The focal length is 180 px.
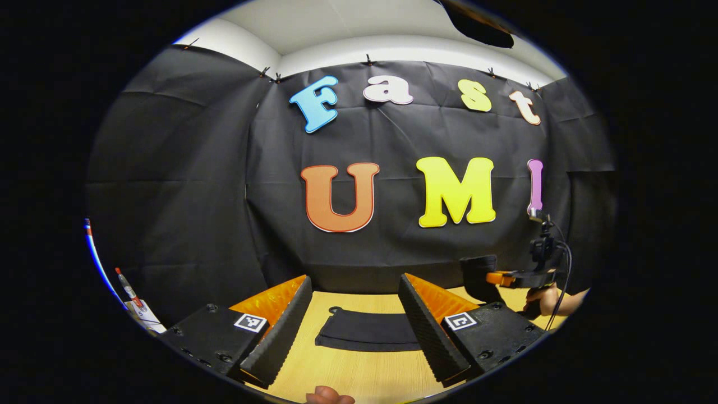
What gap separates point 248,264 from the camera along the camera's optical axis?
642 mm

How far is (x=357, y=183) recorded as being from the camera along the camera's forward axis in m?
0.658

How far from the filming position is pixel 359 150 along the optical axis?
0.659 m

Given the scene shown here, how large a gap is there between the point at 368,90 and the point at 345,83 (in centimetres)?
12.6

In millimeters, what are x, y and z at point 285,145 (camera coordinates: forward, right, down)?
(692, -310, -291)

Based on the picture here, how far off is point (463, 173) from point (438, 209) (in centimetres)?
19.1

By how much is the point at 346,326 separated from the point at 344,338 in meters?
0.066

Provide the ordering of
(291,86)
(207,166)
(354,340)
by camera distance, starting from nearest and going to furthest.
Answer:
(354,340) → (207,166) → (291,86)

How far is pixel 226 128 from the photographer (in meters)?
0.557

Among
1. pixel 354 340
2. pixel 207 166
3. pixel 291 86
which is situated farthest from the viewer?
pixel 291 86

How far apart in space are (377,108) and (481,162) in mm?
493

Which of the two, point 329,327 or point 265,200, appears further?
point 265,200

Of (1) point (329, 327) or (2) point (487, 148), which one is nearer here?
(1) point (329, 327)

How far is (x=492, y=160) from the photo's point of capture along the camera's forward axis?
0.560 m

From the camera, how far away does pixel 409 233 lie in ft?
2.074

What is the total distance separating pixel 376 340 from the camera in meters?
0.366

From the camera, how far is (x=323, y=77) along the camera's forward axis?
67.2 cm

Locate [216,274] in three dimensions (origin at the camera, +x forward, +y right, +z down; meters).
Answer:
(0.478, -0.537, 0.302)

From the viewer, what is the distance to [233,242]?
0.596 metres

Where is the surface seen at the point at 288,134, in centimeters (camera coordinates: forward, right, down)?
(69.2, -30.3, -34.9)

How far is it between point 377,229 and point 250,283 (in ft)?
2.049

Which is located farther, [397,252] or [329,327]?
[397,252]

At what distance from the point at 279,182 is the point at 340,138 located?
325 millimetres
